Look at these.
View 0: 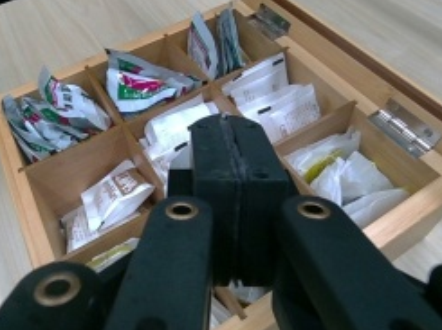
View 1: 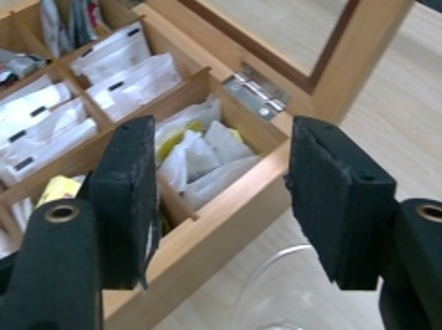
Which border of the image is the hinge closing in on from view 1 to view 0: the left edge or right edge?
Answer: right edge
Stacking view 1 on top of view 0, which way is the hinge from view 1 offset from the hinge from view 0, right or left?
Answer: left
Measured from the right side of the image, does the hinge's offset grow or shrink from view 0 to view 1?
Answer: grow
